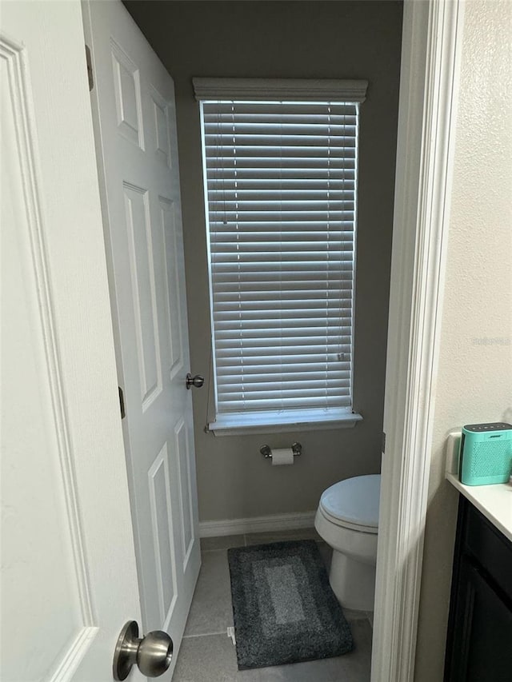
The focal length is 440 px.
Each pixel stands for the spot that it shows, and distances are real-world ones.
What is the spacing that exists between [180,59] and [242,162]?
48 cm

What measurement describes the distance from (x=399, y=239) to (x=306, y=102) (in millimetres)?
1241

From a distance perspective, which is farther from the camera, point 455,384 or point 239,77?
point 239,77

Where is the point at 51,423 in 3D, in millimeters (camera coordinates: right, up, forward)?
(-211, -85, 457)

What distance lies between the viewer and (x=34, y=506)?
43 cm

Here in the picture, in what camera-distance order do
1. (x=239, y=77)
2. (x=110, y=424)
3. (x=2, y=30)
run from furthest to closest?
(x=239, y=77) > (x=110, y=424) > (x=2, y=30)

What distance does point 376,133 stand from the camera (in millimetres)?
1999

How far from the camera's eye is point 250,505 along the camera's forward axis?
2312 millimetres

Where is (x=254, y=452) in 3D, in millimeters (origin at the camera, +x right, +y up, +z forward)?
(-10, -565, 2248)

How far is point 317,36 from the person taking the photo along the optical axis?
1.88 metres

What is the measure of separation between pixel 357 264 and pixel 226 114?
89 cm

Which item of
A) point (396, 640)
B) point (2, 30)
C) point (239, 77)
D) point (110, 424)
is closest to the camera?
point (2, 30)

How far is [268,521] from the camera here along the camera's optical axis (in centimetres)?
234

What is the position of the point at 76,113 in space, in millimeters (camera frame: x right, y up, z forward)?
(-207, 263, 510)

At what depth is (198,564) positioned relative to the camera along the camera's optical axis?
203 centimetres

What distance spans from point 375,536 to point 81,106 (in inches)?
64.9

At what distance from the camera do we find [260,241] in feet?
6.70

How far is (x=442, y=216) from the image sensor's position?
3.07 feet

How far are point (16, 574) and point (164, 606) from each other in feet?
4.00

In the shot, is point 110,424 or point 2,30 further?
point 110,424

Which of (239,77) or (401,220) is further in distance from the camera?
(239,77)

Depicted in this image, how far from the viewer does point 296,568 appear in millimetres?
2057

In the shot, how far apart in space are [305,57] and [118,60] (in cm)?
113
